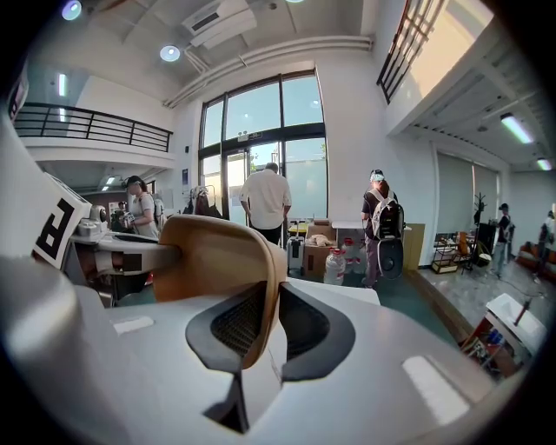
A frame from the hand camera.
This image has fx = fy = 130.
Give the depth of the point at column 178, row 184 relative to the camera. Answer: roughly 10.8 ft
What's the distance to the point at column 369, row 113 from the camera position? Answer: roughly 5.6 ft
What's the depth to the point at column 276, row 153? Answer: roughly 8.7 ft
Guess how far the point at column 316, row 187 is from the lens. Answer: roughly 8.2 ft
